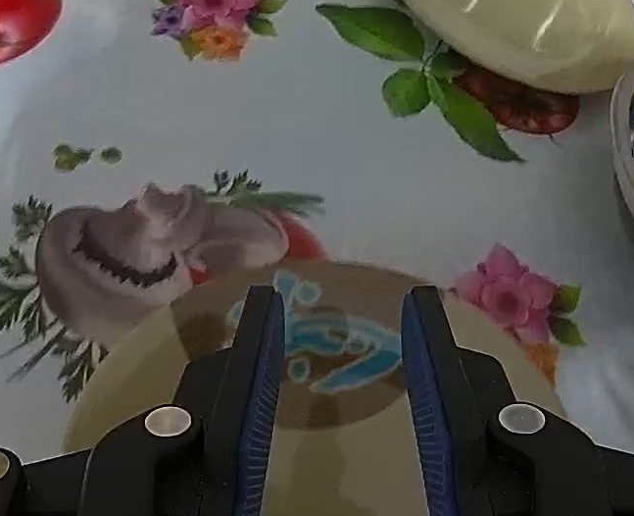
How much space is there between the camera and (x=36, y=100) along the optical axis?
21.2 cm

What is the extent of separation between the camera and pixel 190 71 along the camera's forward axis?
0.759 feet

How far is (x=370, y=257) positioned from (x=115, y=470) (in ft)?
0.477

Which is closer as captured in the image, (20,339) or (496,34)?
(20,339)

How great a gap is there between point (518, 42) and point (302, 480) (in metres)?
0.220

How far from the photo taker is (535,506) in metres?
0.068

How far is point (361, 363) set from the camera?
0.177m

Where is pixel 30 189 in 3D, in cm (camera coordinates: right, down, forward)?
(-10.2, -2.1, 19.7)

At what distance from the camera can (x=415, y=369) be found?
0.346ft

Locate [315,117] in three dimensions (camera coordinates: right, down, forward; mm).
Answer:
(-1, -55, 231)

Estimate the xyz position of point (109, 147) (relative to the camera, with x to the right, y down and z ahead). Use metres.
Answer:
(-0.076, -0.038, 0.210)

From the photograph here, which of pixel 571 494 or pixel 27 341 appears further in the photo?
pixel 27 341

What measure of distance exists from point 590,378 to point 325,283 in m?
0.106

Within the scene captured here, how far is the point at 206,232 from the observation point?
0.203 meters

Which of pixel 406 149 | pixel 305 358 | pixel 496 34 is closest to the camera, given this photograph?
pixel 305 358

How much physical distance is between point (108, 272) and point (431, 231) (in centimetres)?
11.4

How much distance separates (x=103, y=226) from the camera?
0.197 m

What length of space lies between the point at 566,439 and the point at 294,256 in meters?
0.137

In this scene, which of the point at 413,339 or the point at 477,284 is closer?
the point at 413,339

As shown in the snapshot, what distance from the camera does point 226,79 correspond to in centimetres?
23.2

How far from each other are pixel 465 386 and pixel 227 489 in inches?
1.55

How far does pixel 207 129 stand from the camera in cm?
22.0

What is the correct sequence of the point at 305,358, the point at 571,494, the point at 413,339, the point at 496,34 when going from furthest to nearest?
the point at 496,34 → the point at 305,358 → the point at 413,339 → the point at 571,494
